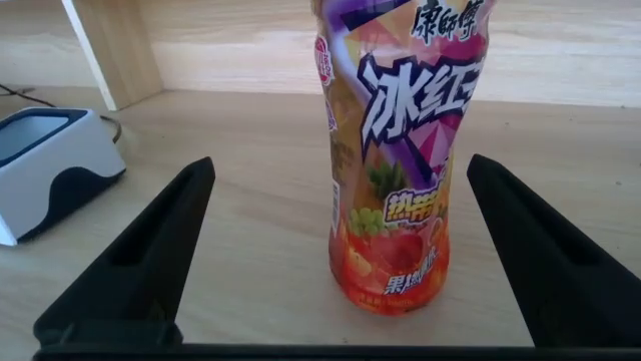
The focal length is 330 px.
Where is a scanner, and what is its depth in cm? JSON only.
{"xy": [45, 171], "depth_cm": 24.8}
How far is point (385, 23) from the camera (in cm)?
9.5
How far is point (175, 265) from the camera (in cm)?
8.6
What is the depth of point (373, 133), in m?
0.12
